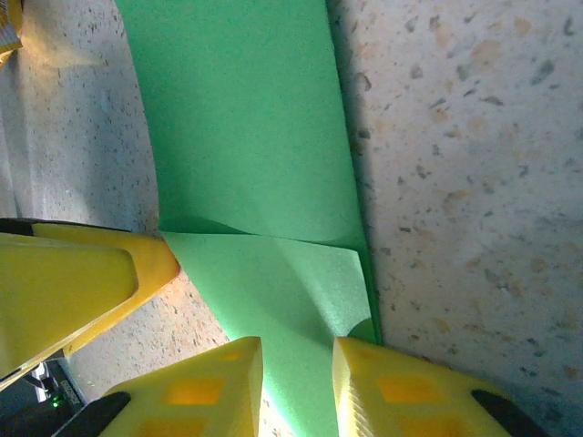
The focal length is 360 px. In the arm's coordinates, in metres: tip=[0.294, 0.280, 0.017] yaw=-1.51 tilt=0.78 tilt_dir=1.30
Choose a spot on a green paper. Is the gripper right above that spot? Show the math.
Green paper: pixel (301, 290)
Spot straight below the gripper: (315, 343)
Error right in the picture ≈ -0.004 m
Error up in the picture ≈ 0.014 m
Picture right, in the arm's axes = (cos(yaw), sin(yaw)) = (cos(-1.51), sin(-1.51)) = (0.061, -0.998)
Picture up, in the arm's axes = (-sin(yaw), cos(yaw)) = (0.998, 0.061)
Move = error right · picture right + error up · picture up = -0.004 · (0.061, -0.998) + 0.014 · (0.998, 0.061) = (0.014, 0.005) m
Goal = tip + move = (0.294, 0.280) + (0.014, 0.005) = (0.308, 0.285) m
Length of the move = √(0.014² + 0.005²) = 0.015 m
Lined up (within 0.02 m)? 0.015 < 0.02, so yes
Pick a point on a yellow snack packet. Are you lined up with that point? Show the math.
Yellow snack packet: pixel (15, 23)
Spot straight below the gripper: (315, 343)
Error right in the picture ≈ -0.238 m
Error up in the picture ≈ 0.129 m
Picture right, in the arm's axes = (cos(yaw), sin(yaw)) = (cos(-1.51), sin(-1.51)) = (0.061, -0.998)
Picture up, in the arm's axes = (-sin(yaw), cos(yaw)) = (0.998, 0.061)
Move = error right · picture right + error up · picture up = -0.238 · (0.061, -0.998) + 0.129 · (0.998, 0.061) = (0.114, 0.245) m
Goal = tip + move = (0.294, 0.280) + (0.114, 0.245) = (0.408, 0.525) m
Length of the move = √(0.114² + 0.245²) = 0.270 m
Lined up (within 0.02 m)? 0.270 ≥ 0.02, so no
